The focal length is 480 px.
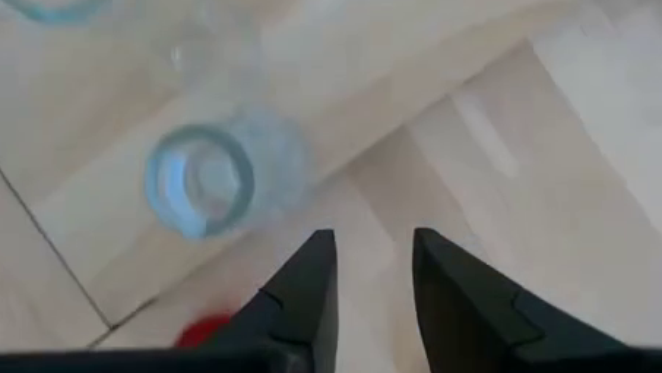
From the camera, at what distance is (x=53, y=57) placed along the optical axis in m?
0.271

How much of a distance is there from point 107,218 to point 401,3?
208 millimetres

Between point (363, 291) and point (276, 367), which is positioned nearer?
point (276, 367)

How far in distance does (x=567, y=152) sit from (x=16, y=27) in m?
0.342

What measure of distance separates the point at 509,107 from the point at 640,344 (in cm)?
17.4

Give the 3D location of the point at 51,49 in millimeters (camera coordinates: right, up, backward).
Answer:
(-163, 80, -270)

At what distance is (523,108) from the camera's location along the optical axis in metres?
0.300

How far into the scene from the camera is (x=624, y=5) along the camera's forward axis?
29.0 centimetres

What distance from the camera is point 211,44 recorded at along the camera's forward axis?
26.5cm

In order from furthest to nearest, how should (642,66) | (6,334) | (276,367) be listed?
(6,334) → (642,66) → (276,367)

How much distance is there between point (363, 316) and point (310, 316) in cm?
26.0

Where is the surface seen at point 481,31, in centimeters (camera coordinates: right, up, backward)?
(8.1, 8.4, -25.6)

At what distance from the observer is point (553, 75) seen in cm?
29.7

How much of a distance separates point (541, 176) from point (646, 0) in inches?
4.86

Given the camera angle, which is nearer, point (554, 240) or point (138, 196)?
point (138, 196)

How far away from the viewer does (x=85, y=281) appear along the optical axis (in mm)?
280

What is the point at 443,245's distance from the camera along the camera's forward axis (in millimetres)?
98

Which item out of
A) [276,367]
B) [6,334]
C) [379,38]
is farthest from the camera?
[6,334]

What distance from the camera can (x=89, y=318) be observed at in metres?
0.328

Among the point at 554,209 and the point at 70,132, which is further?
the point at 554,209

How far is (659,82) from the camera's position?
0.293m

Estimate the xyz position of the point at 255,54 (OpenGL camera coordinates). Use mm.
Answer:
(-43, 74, -264)

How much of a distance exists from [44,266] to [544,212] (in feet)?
1.111
